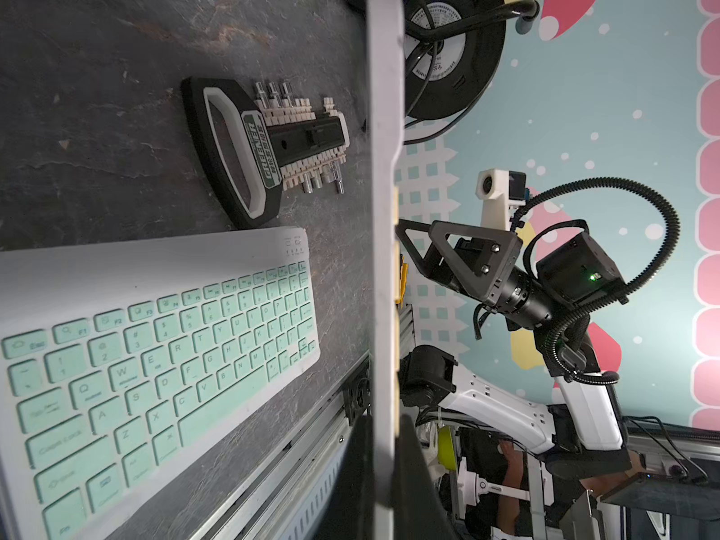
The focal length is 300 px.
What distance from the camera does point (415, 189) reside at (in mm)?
737

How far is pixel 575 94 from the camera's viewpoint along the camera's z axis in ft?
1.802

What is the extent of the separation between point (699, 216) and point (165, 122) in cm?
81.6

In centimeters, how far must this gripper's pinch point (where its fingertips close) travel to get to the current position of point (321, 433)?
32.3

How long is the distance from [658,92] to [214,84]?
0.716 metres

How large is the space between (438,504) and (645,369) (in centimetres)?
79.8

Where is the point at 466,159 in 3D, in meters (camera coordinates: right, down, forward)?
(0.245, -0.237, 0.667)

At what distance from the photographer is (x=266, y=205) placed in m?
0.289

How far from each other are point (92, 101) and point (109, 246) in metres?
0.082

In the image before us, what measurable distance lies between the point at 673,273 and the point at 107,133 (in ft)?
2.756

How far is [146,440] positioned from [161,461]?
0.068ft

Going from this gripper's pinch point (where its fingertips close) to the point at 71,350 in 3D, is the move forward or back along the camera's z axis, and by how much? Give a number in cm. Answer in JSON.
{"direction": "forward", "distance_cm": 7.9}

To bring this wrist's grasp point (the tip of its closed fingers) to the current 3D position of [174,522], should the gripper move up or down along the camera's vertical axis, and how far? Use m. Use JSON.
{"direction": "down", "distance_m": 0.122}

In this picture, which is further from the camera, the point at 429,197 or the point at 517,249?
the point at 429,197

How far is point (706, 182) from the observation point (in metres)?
0.494

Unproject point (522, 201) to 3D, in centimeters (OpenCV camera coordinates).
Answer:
(17.9, -7.0, 31.7)

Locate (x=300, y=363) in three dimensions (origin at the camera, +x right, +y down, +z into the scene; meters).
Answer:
(-0.063, 0.095, 0.339)

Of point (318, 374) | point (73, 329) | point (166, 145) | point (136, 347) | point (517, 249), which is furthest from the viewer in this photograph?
point (318, 374)

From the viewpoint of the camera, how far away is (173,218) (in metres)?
0.231

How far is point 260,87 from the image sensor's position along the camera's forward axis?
0.297 metres

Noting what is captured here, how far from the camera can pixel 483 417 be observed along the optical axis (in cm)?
46.0

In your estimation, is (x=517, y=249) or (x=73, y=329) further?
(x=517, y=249)

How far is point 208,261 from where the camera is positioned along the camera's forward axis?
241mm

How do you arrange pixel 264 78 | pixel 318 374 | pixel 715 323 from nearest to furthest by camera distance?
pixel 264 78, pixel 318 374, pixel 715 323

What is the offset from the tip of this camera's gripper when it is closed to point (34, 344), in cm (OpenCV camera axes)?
(-16.8, -1.4, 6.7)

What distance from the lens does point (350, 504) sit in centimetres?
6.3
